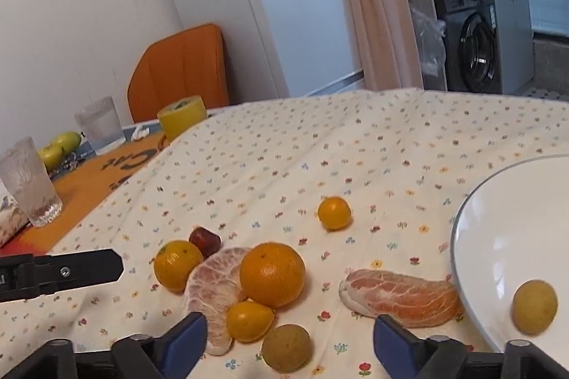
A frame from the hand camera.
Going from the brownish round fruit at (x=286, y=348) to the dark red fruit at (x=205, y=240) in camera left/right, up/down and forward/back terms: 6.5 centimeters left, 5.5 centimeters up and 9.8 centimeters forward.
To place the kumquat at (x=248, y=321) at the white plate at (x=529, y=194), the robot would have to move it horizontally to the right in the image.
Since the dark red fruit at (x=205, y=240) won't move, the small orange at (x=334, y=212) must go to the left in the image to meet it.
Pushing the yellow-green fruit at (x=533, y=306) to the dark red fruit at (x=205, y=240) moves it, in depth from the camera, farther
